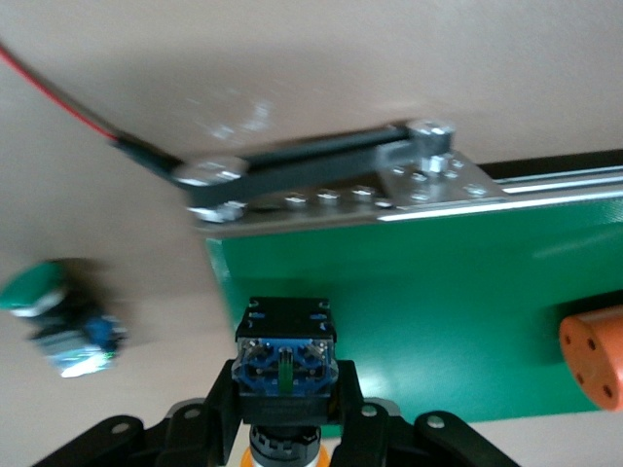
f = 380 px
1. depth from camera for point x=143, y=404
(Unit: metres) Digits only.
0.323
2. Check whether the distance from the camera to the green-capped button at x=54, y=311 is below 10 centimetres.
No.
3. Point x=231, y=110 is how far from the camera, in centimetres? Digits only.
20.1
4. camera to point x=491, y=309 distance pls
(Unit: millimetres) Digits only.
183
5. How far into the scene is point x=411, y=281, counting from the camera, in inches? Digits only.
6.9
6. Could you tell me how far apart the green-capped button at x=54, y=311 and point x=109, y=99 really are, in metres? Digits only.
0.138
